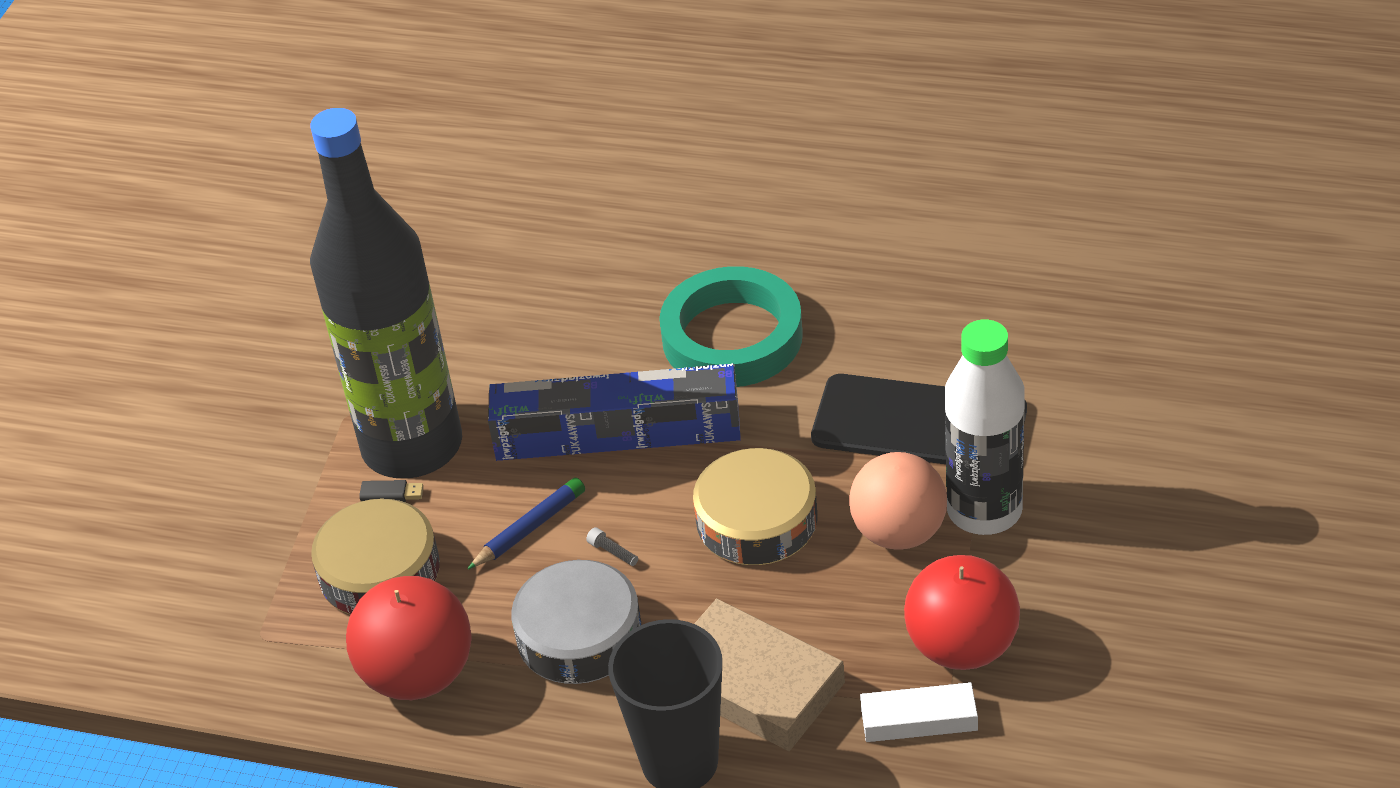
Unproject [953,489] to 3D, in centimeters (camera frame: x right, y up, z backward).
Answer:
(17.3, -6.5, -166.4)

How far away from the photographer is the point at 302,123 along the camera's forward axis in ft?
6.76

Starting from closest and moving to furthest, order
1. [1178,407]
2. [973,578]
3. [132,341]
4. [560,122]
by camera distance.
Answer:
[973,578] → [1178,407] → [132,341] → [560,122]

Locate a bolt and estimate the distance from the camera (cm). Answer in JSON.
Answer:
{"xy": [612, 547], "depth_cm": 168.7}

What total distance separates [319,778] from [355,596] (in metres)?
1.02

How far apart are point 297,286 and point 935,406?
52.2cm

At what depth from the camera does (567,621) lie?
5.284 feet

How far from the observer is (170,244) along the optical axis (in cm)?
196.6

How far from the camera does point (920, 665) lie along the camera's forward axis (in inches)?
63.18

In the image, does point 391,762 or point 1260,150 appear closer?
point 391,762

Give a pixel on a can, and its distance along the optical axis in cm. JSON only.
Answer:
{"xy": [372, 549], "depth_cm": 167.0}

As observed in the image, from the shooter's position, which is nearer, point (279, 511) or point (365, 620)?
point (365, 620)

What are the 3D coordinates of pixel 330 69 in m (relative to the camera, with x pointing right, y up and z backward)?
(-0.321, 0.282, -2.111)

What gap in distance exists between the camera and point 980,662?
1570mm

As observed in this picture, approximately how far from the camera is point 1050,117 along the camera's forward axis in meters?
1.99

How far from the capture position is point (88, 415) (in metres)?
1.83

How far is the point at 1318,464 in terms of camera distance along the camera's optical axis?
5.575 ft

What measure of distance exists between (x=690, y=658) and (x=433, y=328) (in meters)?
0.32

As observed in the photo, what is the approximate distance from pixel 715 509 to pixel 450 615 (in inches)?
7.99
